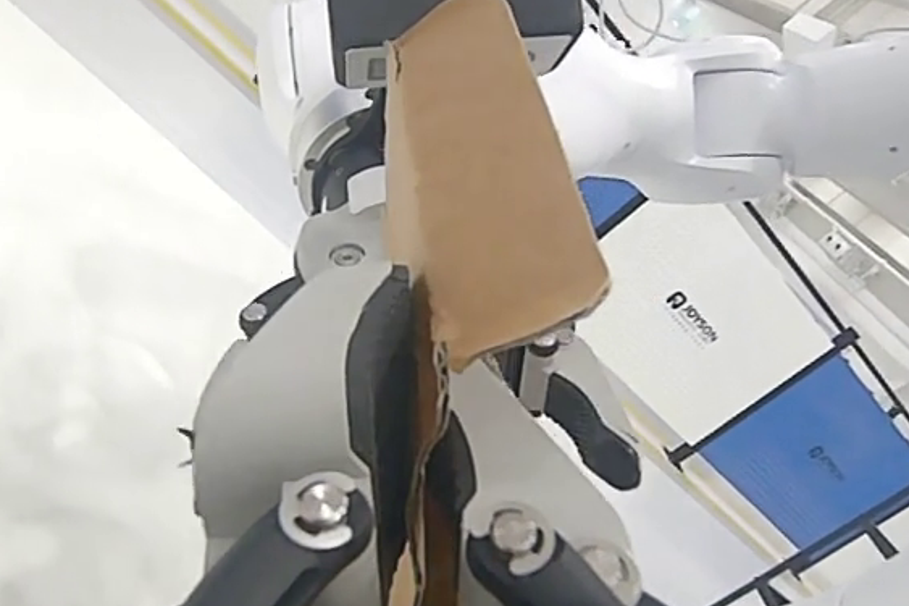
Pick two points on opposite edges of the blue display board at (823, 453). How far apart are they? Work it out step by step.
True span ~ 76.8 cm
Edges: (754, 503), (886, 410)
Apparent span = sqrt((886 - 754)**2 + (503 - 410)**2) = 161 px
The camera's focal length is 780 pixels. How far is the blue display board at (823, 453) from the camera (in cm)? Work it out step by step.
Distance = focal length * true span / apparent span = 780 * 76.8 / 161 = 372.1 cm
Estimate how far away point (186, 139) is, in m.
2.250
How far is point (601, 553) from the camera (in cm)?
9.1
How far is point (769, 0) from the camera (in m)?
6.296
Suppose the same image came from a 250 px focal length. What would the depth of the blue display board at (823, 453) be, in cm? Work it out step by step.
Distance = focal length * true span / apparent span = 250 * 76.8 / 161 = 119.3 cm
